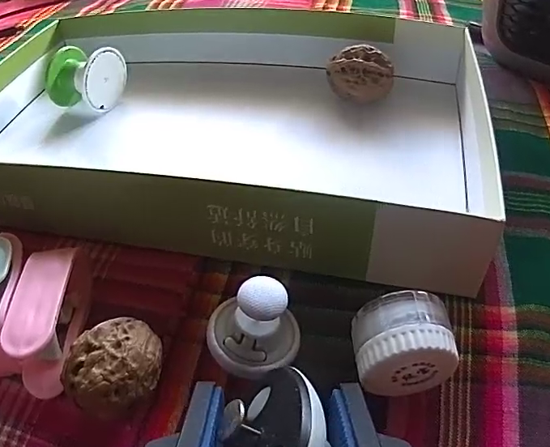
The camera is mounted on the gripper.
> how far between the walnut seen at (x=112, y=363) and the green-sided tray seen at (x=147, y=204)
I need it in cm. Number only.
5.8
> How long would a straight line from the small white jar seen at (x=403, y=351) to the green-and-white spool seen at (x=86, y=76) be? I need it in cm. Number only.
19.6
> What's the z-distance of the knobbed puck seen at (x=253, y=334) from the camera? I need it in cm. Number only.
12.4
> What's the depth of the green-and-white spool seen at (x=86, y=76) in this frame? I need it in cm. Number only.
22.5
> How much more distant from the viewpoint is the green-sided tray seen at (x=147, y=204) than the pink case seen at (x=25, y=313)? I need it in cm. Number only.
2.9
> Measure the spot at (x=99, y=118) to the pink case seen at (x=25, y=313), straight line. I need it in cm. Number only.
14.0
